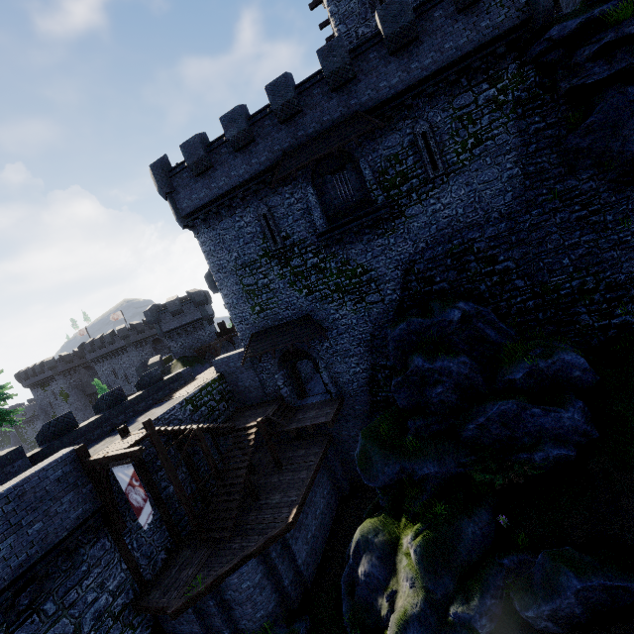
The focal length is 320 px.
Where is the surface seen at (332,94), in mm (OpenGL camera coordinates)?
(763, 11044, -15742)

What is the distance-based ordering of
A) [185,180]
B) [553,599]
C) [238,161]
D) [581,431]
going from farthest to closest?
[185,180]
[238,161]
[581,431]
[553,599]

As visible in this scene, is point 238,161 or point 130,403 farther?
point 130,403

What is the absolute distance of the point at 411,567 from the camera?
461 inches

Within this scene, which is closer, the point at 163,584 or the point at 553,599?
the point at 553,599

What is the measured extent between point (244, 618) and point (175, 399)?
1121cm

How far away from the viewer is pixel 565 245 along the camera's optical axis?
46.6 ft

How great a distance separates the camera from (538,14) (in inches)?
499

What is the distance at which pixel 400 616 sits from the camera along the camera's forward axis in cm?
1101

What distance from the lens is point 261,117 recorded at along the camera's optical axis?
55.7 ft

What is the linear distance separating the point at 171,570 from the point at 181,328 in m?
27.3

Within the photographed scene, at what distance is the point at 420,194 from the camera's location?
16.0 metres

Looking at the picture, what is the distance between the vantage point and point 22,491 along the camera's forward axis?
1090 centimetres

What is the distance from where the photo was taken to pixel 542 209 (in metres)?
14.3

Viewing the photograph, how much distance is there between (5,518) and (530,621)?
16.9m

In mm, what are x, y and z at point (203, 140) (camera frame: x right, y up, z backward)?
(-6569, 10241, -18359)

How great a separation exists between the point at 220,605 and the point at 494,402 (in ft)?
45.9

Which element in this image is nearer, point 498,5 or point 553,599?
point 553,599

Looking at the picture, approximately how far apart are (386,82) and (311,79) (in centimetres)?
381

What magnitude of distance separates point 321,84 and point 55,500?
2118cm

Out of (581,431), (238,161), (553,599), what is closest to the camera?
(553,599)

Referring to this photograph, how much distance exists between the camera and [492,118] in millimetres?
14344

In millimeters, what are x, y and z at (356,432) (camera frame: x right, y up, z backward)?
(2492, -7350, -20188)
